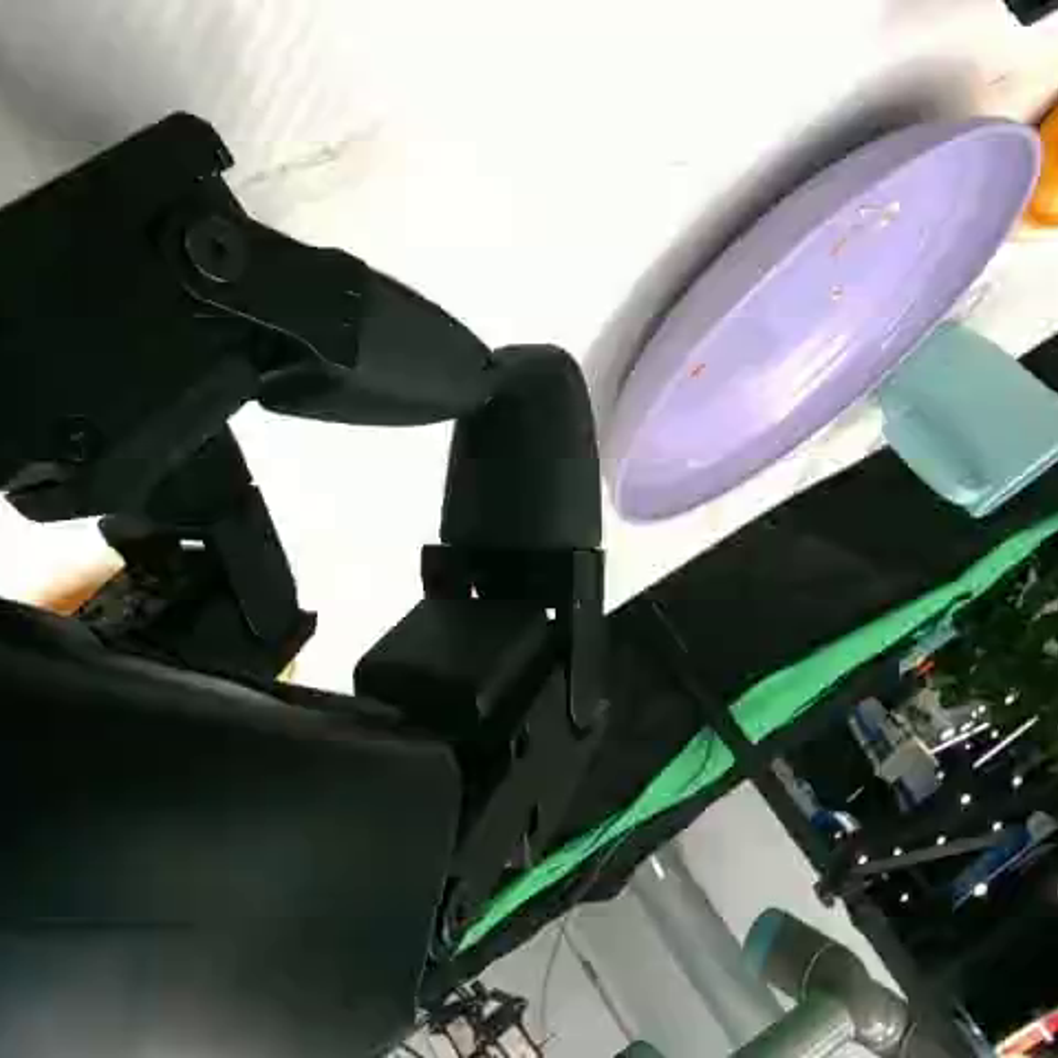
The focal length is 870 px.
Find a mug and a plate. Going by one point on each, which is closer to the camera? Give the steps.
Mug: pixel (979, 419), depth: about 47.3 cm
Plate: pixel (832, 307), depth: about 36.6 cm
Depths: 36.6 < 47.3
Closer to the camera: plate
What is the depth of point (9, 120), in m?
0.126
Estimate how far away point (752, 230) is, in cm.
26.0
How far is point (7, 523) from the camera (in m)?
0.190
